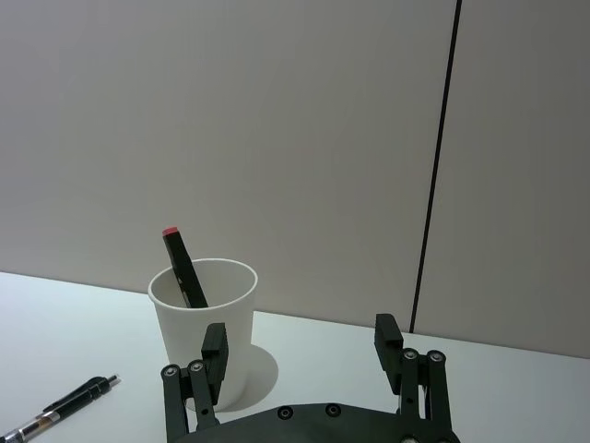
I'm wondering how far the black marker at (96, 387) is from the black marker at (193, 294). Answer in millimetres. 133 millimetres.
